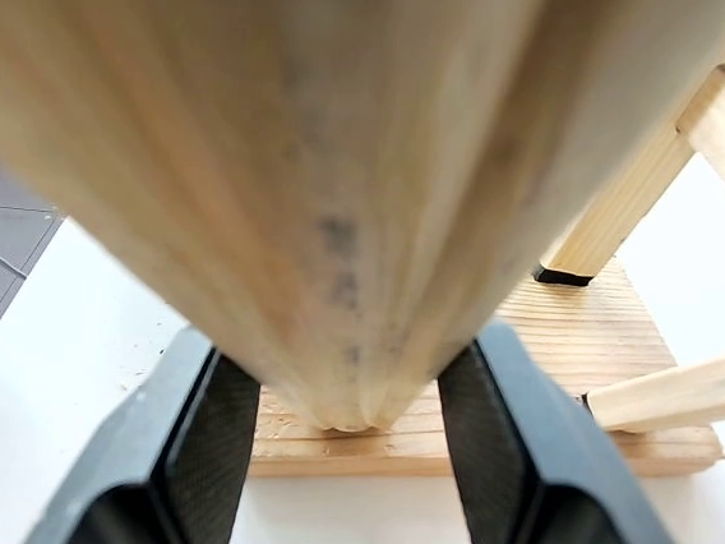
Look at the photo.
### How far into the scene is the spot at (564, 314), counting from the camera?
Approximately 20.0cm

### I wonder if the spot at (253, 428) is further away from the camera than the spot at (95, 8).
Yep

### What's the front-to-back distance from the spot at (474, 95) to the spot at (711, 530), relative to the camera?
Approximately 11.4cm

